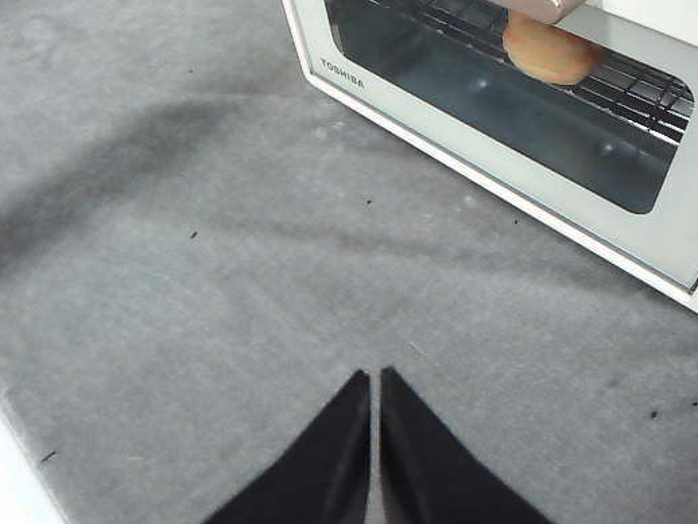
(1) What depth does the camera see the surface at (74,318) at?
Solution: Approximately 0.402 meters
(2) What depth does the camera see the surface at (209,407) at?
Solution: Approximately 0.354 meters
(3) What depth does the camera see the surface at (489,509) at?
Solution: Approximately 0.074 meters
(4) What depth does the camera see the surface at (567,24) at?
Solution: Approximately 0.247 meters
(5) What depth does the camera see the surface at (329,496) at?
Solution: Approximately 0.078 meters
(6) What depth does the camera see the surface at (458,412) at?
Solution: Approximately 0.330 meters
